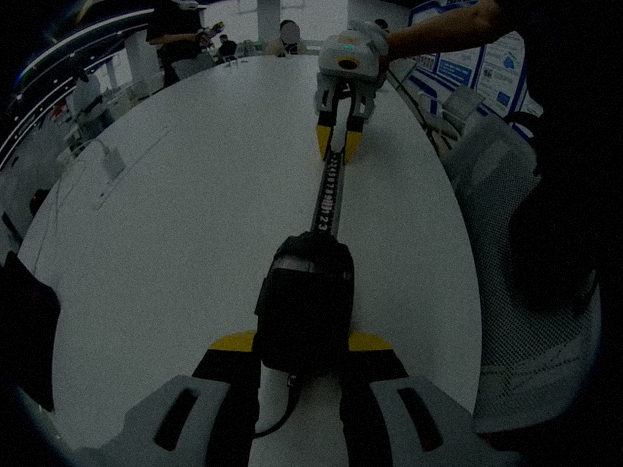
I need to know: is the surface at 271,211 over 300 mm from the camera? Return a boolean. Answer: False
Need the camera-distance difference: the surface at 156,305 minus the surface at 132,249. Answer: -32 mm
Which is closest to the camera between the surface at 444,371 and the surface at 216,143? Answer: The surface at 444,371
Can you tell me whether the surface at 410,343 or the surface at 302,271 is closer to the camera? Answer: The surface at 302,271
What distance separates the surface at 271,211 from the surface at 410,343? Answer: 199 mm
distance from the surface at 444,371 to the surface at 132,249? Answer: 372 mm
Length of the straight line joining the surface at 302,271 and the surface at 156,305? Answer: 170 mm
